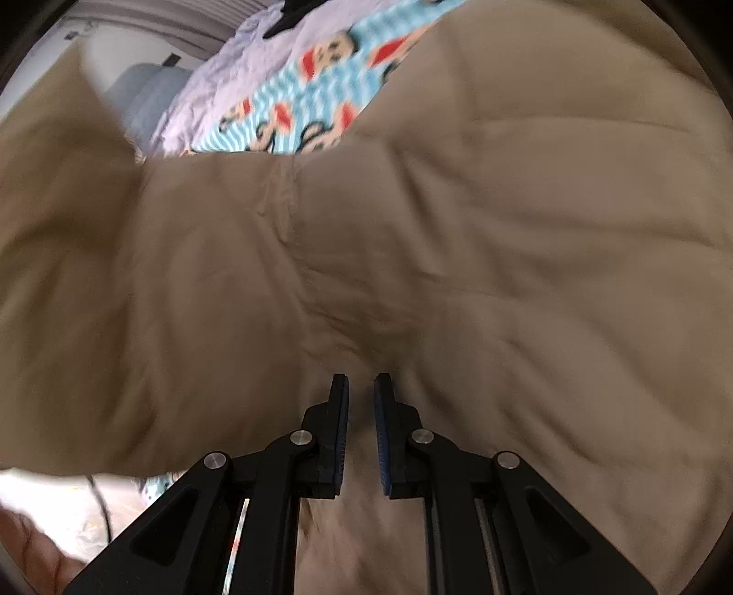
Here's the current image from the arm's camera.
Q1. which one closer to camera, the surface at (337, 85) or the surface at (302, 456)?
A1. surface at (302, 456)

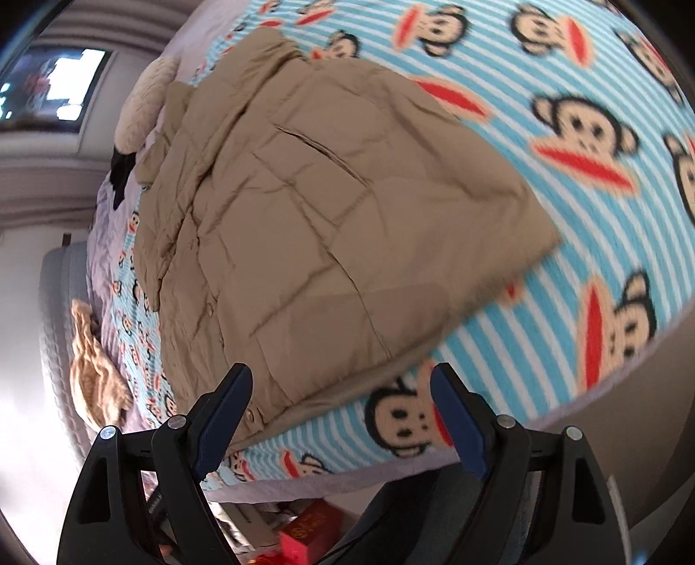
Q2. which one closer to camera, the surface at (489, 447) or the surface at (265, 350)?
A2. surface at (489, 447)

